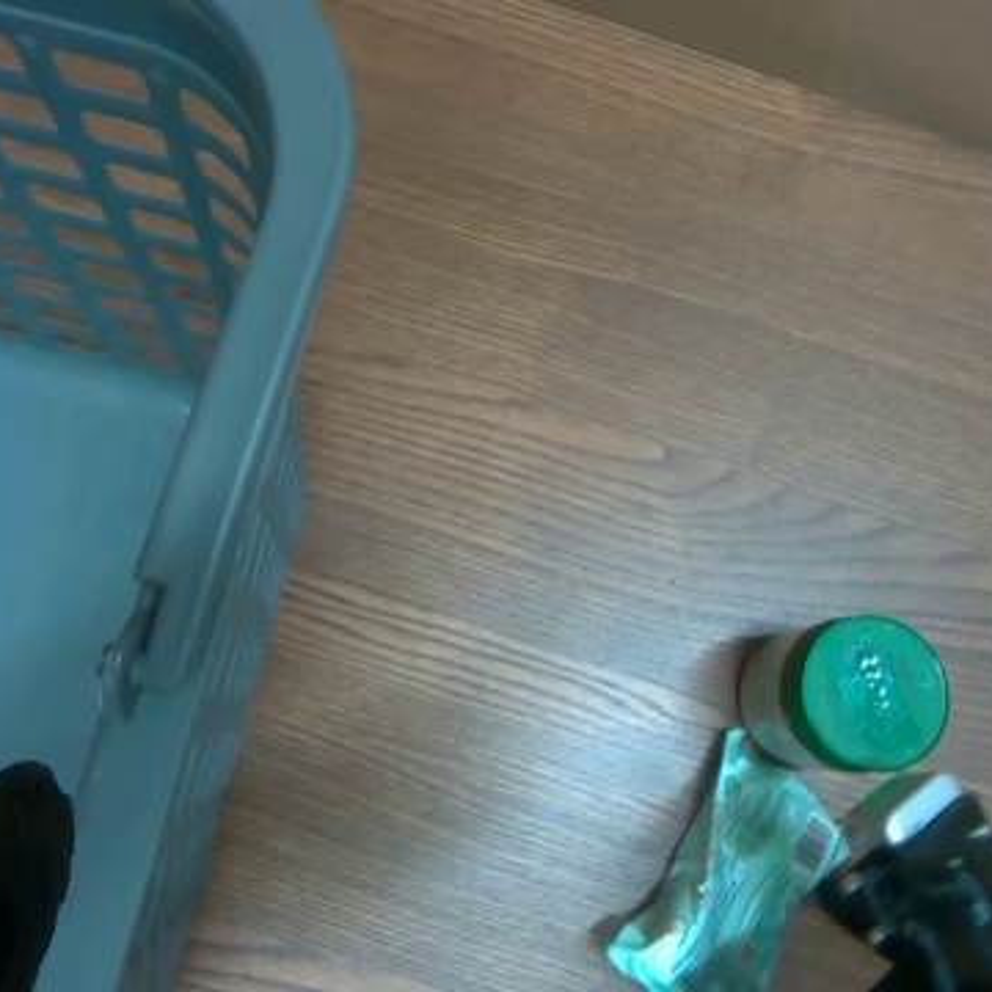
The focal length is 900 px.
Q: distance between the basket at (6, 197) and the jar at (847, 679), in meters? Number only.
0.365
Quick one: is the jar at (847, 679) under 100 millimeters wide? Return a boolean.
true
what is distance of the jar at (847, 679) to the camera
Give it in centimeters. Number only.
37.4
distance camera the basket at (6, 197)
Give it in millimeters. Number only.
304
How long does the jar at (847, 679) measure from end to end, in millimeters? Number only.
96
